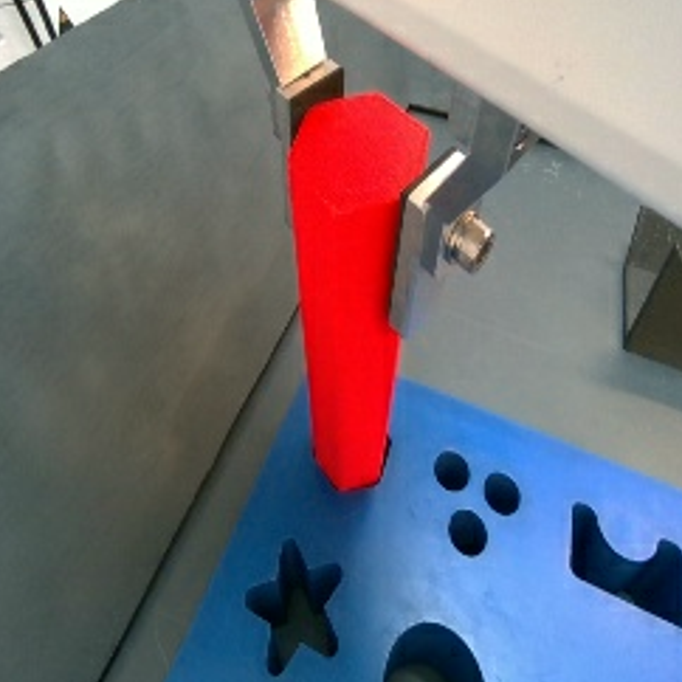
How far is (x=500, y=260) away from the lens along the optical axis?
16.00 inches

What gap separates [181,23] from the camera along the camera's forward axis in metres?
0.330

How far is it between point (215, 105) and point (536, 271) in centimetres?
29.4

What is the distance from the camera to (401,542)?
218 millimetres

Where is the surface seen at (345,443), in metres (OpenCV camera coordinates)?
(0.002, 0.034, 0.193)

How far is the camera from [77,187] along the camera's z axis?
0.258 m

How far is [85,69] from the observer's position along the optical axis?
0.896 ft

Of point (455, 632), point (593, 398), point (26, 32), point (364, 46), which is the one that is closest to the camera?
point (455, 632)

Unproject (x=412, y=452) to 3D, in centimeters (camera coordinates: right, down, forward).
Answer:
(3.9, 4.6, 24.4)

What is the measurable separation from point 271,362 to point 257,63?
19.6 centimetres

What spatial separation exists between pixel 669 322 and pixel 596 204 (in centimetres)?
16.0

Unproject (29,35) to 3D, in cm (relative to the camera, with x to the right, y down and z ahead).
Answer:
(-25.7, -19.0, 35.6)

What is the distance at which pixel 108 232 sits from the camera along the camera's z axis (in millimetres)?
267

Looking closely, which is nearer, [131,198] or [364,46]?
[131,198]

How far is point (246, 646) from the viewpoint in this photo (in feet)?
0.634

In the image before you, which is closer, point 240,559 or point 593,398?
point 240,559

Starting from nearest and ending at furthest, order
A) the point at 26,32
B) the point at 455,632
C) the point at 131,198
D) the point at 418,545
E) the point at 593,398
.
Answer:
the point at 455,632 → the point at 418,545 → the point at 131,198 → the point at 593,398 → the point at 26,32

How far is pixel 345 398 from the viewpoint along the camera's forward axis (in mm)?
169

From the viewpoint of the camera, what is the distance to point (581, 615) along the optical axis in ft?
0.656

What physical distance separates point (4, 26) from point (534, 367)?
1.552 feet

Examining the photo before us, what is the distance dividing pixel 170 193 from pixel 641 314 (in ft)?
1.139

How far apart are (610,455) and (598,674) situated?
0.143 metres

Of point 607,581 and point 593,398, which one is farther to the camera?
point 593,398
